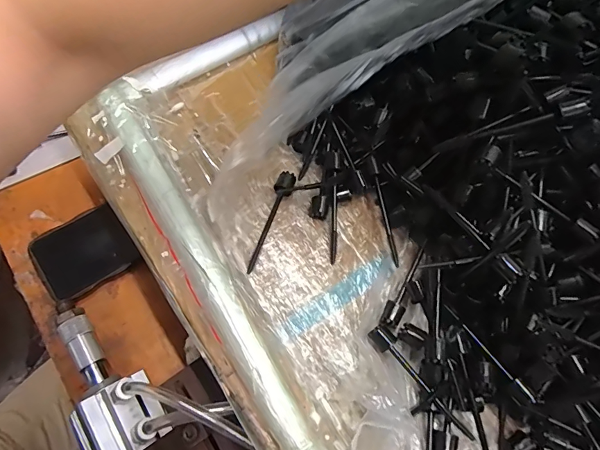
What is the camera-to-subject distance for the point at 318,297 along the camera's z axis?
0.293 metres

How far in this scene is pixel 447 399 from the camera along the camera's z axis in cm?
27.5

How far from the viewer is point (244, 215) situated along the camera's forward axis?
11.94 inches

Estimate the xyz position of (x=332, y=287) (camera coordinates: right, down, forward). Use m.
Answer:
(0.024, 0.046, 0.298)

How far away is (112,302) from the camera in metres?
0.403

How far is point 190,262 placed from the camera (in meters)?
0.275

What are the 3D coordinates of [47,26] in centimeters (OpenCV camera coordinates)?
(-9.7, -7.7, 15.0)

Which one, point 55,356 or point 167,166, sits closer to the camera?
point 167,166

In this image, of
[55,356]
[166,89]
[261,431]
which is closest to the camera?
[261,431]

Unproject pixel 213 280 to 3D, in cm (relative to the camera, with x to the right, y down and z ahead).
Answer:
(-5.9, 3.8, 27.1)

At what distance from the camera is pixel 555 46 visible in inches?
9.94

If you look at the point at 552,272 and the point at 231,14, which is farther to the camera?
the point at 552,272

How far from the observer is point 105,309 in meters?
0.399

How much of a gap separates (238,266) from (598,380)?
0.238 m

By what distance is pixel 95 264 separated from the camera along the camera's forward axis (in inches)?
16.35

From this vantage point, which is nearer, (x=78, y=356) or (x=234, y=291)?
(x=234, y=291)

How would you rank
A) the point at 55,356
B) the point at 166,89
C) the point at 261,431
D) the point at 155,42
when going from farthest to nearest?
the point at 55,356, the point at 166,89, the point at 261,431, the point at 155,42

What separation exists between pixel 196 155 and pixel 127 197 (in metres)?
0.063

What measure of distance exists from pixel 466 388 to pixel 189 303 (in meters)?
0.194

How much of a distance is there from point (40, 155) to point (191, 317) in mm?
324

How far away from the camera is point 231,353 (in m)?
0.260

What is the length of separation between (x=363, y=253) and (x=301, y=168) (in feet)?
0.281

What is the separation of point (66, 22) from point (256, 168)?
0.177 metres
